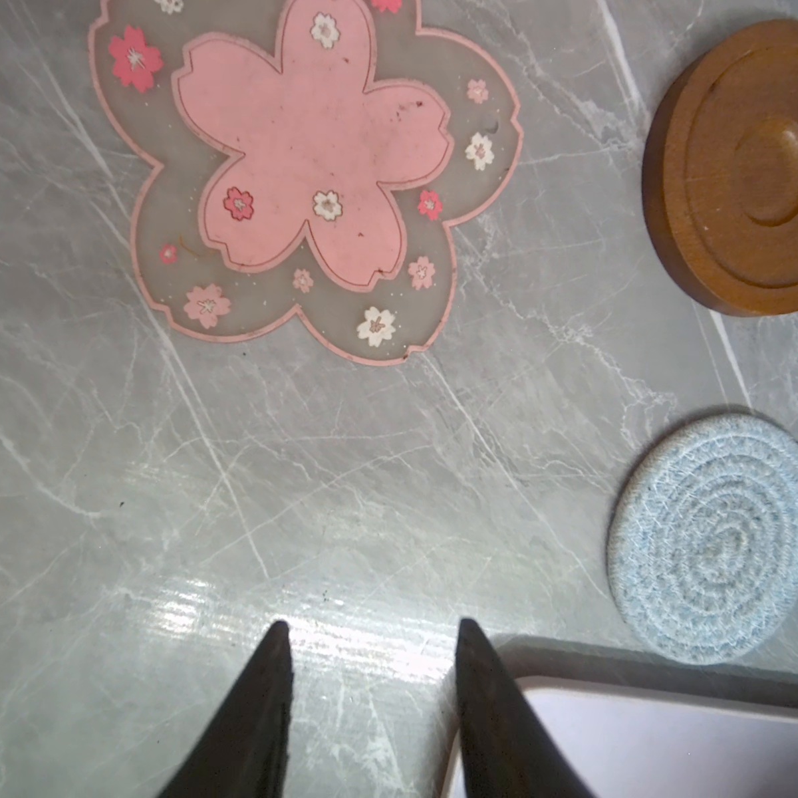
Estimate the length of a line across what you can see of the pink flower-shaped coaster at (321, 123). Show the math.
True size ≈ 13.4 cm
Edges: (146, 182), (505, 182)
Size in pixels = 505 - 146 = 359 px
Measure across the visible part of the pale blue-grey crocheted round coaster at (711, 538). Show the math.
True size ≈ 10.8 cm
Edges: (664, 655), (762, 420)
Size in pixels = √((762 - 664)² + (655 - 420)²) = 255 px
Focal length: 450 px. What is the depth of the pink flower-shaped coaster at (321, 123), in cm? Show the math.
Depth = focal length × true size / size in pixels = 450 × 13.4 / 359 = 16.8 cm
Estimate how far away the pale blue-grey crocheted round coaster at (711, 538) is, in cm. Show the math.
Depth = focal length × true size / size in pixels = 450 × 10.8 / 255 = 19.1 cm
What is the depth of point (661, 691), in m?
0.20
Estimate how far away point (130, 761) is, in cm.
17.7
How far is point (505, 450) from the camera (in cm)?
18.9
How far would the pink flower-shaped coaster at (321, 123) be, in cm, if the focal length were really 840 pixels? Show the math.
Depth = focal length × true size / size in pixels = 840 × 13.4 / 359 = 31.4 cm
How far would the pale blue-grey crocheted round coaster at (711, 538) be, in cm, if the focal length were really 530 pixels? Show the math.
Depth = focal length × true size / size in pixels = 530 × 10.8 / 255 = 22.4 cm
